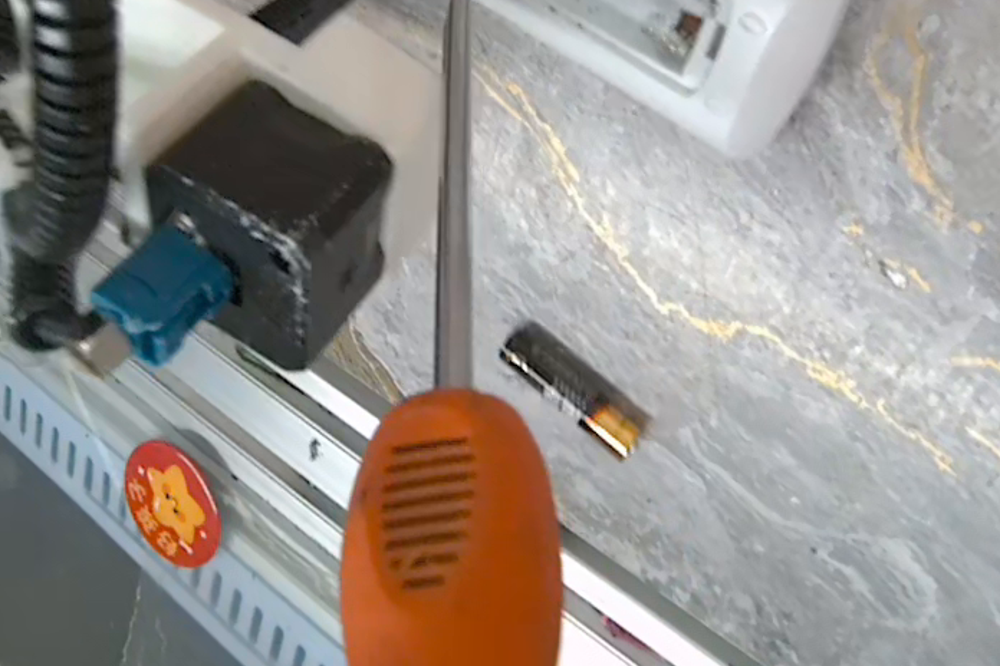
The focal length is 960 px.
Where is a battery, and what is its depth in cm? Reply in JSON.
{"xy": [538, 356], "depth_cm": 27.1}
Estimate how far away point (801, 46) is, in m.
0.197
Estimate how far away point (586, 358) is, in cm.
26.3
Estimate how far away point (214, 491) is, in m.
0.355
